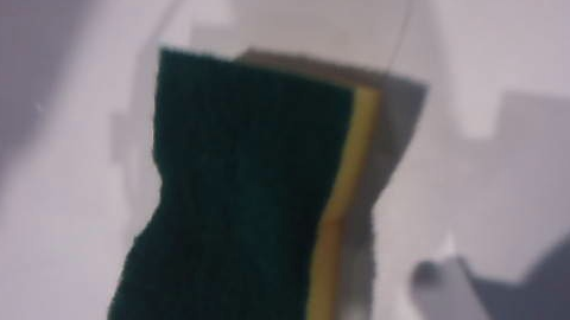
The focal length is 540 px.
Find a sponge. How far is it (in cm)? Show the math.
Location: (222, 302)
Opposite edges: (150, 219), (338, 258)
Size in the image = sqrt((338 - 150)**2 + (258 - 219)**2) = 192 px
Real size ~ 6.3 cm
Depth = focal length * real size / size in the image = 540 * 6.3 / 192 = 17.7 cm
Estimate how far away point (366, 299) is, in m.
0.17
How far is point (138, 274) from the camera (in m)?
0.18
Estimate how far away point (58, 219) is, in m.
0.23
